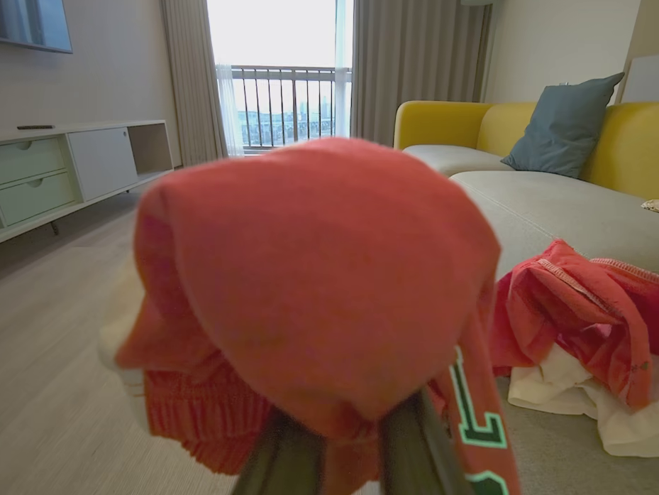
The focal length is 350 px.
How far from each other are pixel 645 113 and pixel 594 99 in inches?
9.03

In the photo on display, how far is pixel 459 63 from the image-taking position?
10.240ft

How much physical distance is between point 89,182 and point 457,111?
90.09 inches

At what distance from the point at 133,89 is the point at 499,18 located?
2932mm

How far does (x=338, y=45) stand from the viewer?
3280 mm

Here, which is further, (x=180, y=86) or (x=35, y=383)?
(x=180, y=86)

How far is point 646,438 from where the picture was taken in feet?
0.745

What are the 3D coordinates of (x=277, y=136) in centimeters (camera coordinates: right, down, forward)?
(-52.2, -112.6, 360.0)

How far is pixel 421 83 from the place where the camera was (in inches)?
126.25

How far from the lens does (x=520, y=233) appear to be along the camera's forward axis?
34.91 inches

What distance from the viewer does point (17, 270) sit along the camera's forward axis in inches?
53.38

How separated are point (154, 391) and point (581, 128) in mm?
1701

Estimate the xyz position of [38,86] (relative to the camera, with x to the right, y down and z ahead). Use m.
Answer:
(-1.491, -0.823, 1.833)

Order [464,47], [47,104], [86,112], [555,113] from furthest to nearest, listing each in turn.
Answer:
[464,47]
[86,112]
[47,104]
[555,113]

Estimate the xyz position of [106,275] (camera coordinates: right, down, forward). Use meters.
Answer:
(-0.810, 0.102, 1.314)

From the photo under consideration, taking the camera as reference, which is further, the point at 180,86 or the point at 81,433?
the point at 180,86

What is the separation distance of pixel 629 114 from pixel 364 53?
8.143 ft

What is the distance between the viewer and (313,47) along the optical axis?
334.0 cm

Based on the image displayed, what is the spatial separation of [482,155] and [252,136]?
2.466m

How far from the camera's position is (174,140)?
3.224m

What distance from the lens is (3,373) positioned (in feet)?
2.784

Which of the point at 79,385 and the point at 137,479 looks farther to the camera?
the point at 79,385

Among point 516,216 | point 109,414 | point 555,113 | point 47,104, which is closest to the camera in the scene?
point 109,414
